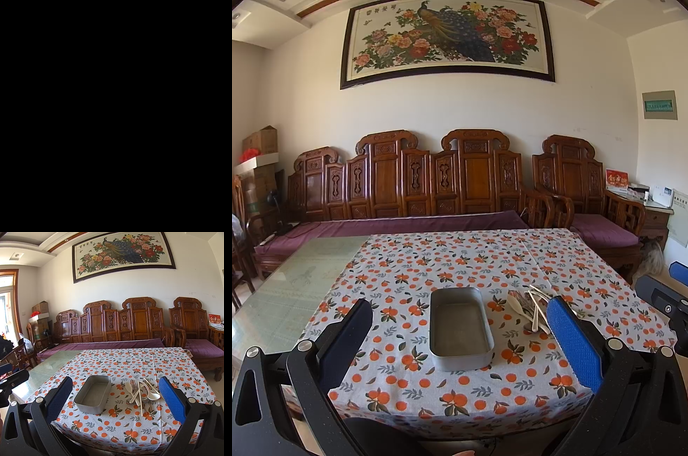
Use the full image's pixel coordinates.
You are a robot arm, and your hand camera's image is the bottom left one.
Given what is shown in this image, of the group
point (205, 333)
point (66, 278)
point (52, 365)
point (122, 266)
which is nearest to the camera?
point (52, 365)

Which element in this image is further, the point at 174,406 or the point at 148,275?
the point at 148,275

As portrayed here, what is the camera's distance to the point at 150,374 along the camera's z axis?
22.30 inches

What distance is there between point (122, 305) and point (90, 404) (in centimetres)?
148.8

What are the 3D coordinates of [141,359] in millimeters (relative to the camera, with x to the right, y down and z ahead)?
(216, 111, 762)

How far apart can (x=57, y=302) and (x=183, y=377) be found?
2.425 meters

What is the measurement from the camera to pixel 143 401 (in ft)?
1.244

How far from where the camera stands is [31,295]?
1894mm

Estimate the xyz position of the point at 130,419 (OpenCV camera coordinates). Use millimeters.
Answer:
(69, 278, 317)

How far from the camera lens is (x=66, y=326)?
6.486ft

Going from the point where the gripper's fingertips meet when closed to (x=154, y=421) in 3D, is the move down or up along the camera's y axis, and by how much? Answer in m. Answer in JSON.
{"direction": "down", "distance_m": 0.236}

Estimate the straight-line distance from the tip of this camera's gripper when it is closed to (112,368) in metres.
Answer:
0.579

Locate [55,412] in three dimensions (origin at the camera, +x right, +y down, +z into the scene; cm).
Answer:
(-5.3, 6.2, 7.2)

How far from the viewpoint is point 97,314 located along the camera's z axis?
1.738 meters

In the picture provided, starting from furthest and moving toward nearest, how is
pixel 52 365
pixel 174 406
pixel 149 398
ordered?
pixel 52 365, pixel 149 398, pixel 174 406

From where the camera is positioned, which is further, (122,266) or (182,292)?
(122,266)

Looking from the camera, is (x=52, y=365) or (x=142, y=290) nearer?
(x=52, y=365)

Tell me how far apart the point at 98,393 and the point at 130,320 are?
1.304 metres

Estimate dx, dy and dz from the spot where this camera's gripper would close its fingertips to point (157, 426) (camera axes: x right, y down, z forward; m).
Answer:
(0.149, 0.244, 0.130)

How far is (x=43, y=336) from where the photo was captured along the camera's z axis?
187.2 centimetres

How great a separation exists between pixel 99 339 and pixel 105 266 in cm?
129.3

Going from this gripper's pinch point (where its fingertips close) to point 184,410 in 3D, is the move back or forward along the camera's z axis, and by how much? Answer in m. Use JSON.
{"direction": "back", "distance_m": 0.072}

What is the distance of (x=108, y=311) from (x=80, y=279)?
87.7 centimetres

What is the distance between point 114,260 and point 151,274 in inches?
25.99

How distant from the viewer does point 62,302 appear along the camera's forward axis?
6.314 feet

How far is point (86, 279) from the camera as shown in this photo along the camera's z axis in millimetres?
1643

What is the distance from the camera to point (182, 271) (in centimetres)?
112.6
